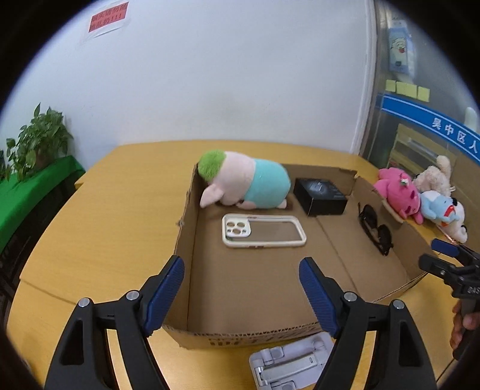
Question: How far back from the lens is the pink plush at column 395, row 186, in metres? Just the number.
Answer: 0.436

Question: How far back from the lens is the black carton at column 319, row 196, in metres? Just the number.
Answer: 0.374

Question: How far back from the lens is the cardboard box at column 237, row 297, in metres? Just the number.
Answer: 0.231

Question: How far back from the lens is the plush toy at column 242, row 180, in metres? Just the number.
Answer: 0.335

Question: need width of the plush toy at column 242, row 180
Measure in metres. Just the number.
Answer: 0.107

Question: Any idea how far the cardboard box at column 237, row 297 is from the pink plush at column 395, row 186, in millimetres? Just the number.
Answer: 576

